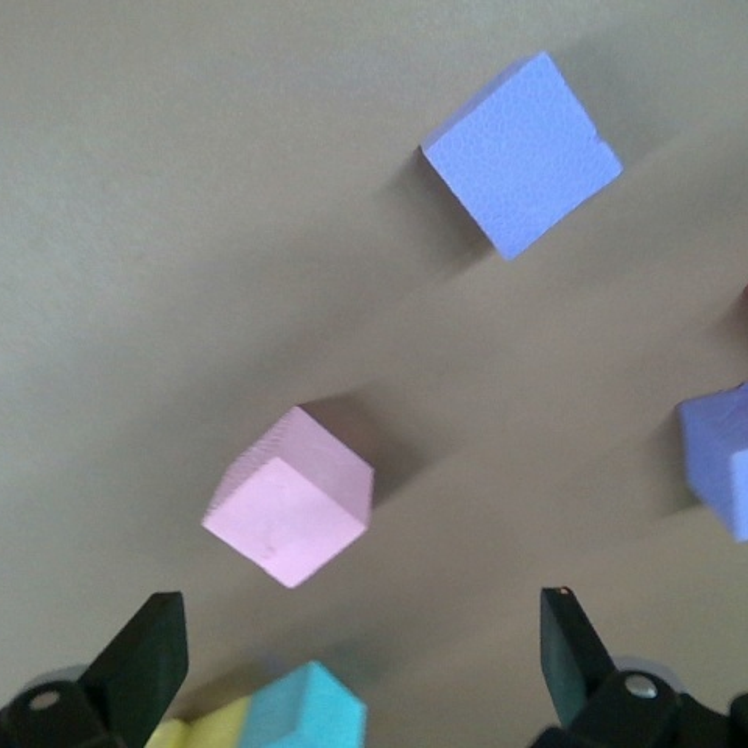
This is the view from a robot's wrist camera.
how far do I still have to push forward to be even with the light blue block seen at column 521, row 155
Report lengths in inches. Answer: 3.7in
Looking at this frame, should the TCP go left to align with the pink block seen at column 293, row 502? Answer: yes
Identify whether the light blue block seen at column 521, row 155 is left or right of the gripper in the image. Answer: right
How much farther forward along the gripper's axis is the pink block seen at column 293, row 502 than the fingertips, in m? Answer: 0.142m
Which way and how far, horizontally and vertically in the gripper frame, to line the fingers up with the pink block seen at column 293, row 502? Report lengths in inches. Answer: 1.8in to the left, 0.8in down
